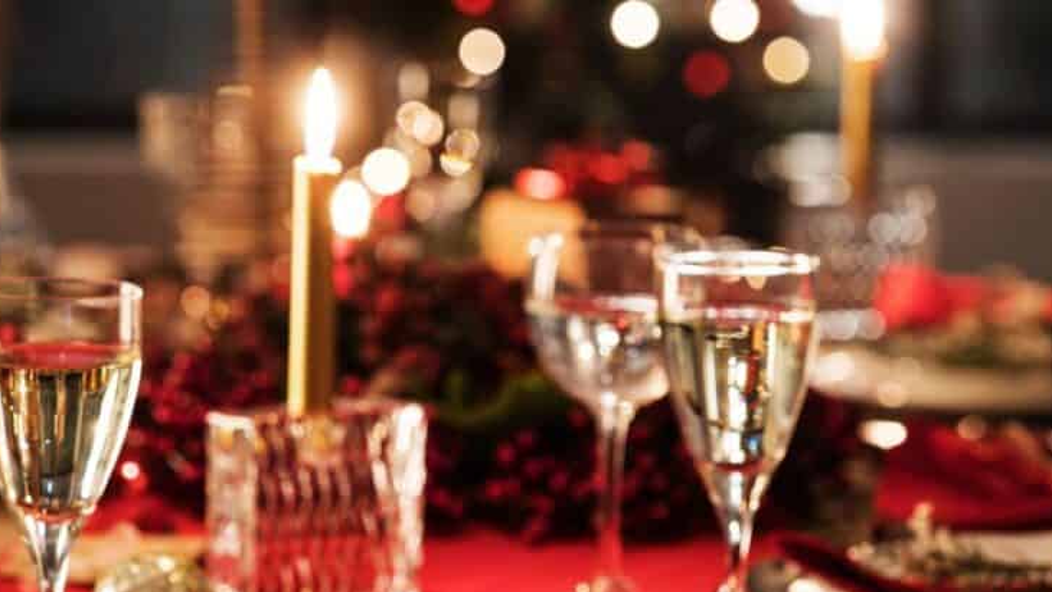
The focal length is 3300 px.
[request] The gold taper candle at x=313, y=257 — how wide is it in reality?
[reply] 0.02 m
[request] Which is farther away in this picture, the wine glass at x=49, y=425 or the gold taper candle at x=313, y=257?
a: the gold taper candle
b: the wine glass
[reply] a
